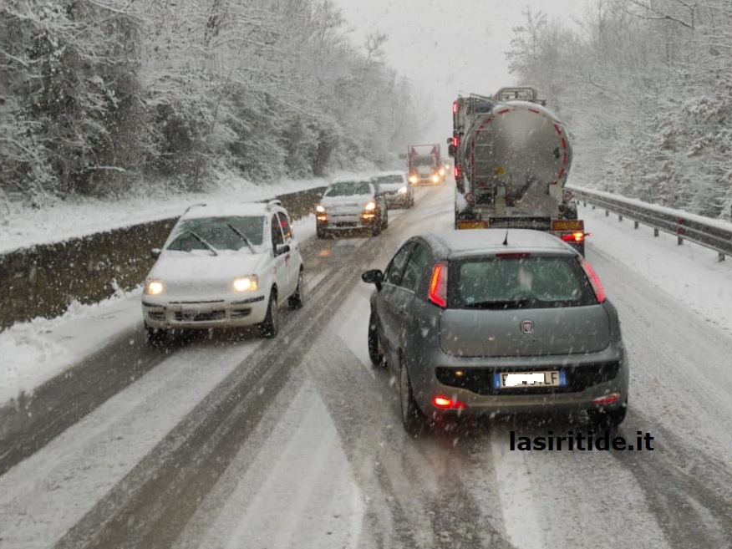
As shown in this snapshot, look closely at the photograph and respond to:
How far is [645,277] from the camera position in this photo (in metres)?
13.5

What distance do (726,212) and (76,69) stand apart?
18.1 meters

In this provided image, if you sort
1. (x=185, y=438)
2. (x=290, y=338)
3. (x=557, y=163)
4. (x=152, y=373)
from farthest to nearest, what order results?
(x=557, y=163)
(x=290, y=338)
(x=152, y=373)
(x=185, y=438)

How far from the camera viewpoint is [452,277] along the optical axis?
5.79 meters

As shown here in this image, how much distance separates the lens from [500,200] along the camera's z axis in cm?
1541

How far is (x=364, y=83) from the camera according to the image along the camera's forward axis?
63906mm

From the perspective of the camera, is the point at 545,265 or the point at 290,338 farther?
the point at 290,338

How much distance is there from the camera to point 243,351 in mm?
9209

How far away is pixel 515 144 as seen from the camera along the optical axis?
15.2 m

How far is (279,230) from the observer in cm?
1182

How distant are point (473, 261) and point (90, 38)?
15.7 metres

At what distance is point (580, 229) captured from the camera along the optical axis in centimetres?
1465

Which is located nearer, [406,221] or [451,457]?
[451,457]

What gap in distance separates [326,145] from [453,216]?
24.3 meters

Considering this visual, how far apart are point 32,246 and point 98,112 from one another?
1067cm

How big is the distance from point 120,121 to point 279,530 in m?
19.4

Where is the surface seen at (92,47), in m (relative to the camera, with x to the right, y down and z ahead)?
(-6.56, -5.45, 18.09)

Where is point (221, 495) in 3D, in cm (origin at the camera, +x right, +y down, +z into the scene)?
(-95, 144, 492)

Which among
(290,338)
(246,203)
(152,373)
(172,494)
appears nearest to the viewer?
(172,494)

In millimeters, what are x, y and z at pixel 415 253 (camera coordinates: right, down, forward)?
(464, -195, 7051)

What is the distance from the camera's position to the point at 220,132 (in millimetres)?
31431

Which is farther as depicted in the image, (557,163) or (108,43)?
(108,43)

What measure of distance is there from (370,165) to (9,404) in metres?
66.3
